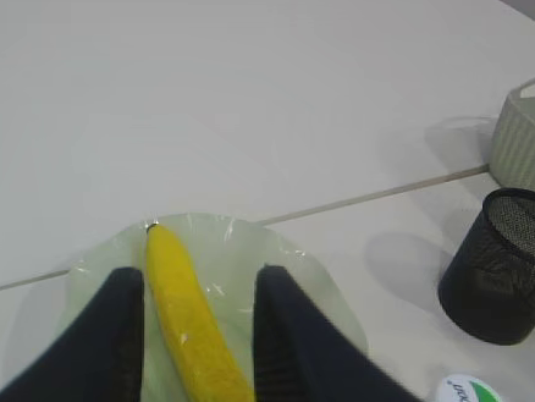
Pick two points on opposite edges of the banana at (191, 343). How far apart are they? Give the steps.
Physical size ≈ 3.8 cm
Edge pixels: (171, 353), (218, 331)
Apparent size = √((218 − 171)² + (353 − 331)²) = 52 px
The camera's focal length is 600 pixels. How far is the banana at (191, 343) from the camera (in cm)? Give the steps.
Depth = focal length × physical size ÷ apparent size = 600 × 3.8 ÷ 52 = 43.8 cm
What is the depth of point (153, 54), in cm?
81.6
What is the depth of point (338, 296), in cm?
45.2
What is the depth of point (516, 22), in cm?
102.0
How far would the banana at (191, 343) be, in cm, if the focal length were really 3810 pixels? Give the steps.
Depth = focal length × physical size ÷ apparent size = 3810 × 3.8 ÷ 52 = 278.4 cm
